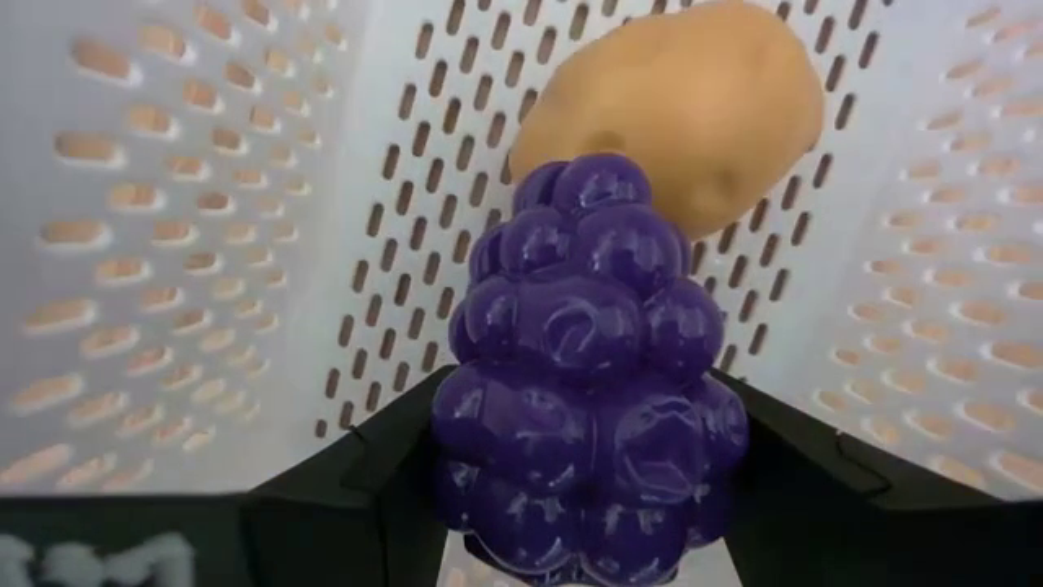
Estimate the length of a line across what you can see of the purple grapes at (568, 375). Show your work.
Actual span ≈ 3.6 cm
Opposite edges: (438, 388), (713, 361)
Apparent span = sqrt((713 - 438)^2 + (388 - 361)^2) = 276 px
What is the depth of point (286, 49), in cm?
10.3
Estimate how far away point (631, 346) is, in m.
0.064
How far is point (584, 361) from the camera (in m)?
0.063
